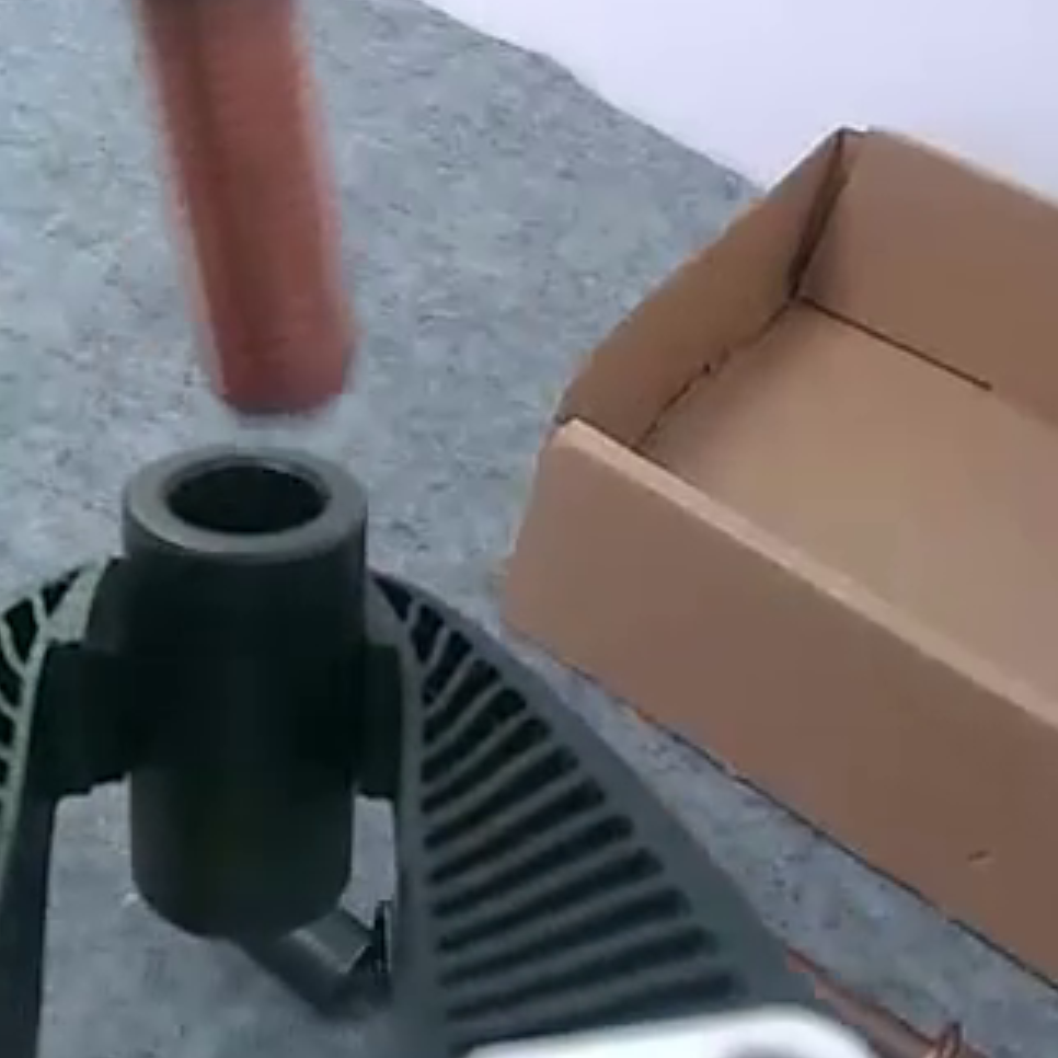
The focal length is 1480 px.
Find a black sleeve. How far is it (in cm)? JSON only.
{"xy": [241, 655], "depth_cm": 11.9}
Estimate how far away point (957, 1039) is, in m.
0.29
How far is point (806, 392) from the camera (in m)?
0.44
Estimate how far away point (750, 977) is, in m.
0.08
